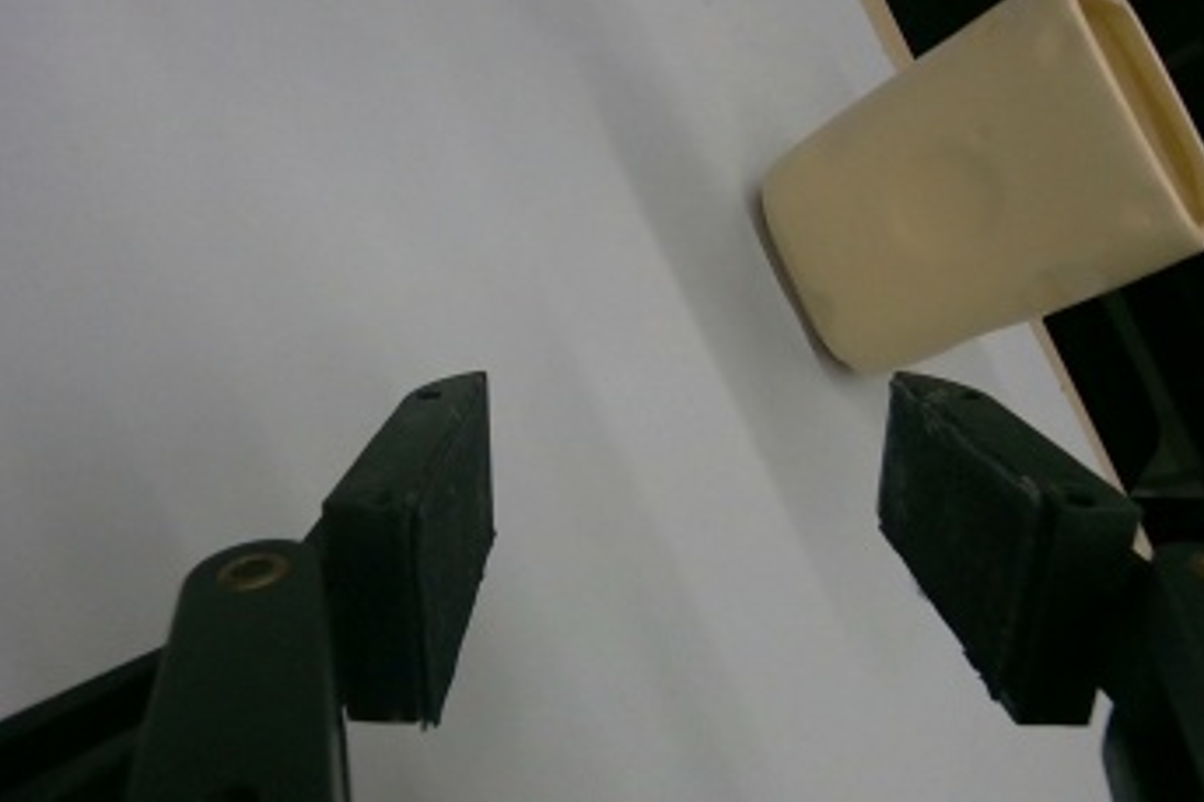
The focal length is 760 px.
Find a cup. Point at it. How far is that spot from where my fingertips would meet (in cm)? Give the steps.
Where the fingertips would meet: at (681, 425), depth ~ 11.2 cm
Cup: at (981, 180), depth ~ 20.8 cm
Forward = object depth - fingertip depth = 20.8 - 11.2 = 9.6 cm
Right of the fingertips ~ 9.0 cm
Down from the fingertips ~ -6.1 cm
Straight-line distance = sqrt(forward**2 + right**2 + down**2) = sqrt(9.6**2 + 9.0**2 + (-6.1)**2) = 14.5 cm
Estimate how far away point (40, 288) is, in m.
0.125
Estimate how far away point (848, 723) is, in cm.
21.5
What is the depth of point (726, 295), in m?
0.243
